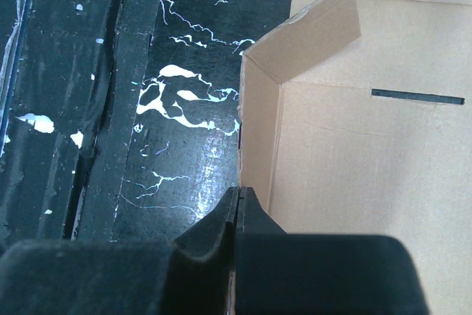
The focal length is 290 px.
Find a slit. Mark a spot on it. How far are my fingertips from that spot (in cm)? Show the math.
Where the fingertips would meet: pixel (239, 193), depth ~ 14.9 cm
Slit: pixel (396, 94), depth ~ 18.8 cm
Ahead = object depth - fingertip depth = 18.8 - 14.9 = 3.9 cm
Right of the fingertips ~ 10.2 cm
Down from the fingertips ~ -6.1 cm
Total distance = sqrt(ahead**2 + right**2 + down**2) = sqrt(3.9**2 + 10.2**2 + (-6.1)**2) = 12.5 cm
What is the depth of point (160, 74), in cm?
20.3
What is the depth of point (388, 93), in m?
0.189
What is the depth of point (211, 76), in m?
0.200
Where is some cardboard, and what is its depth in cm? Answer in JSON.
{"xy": [410, 169], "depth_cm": 18.8}
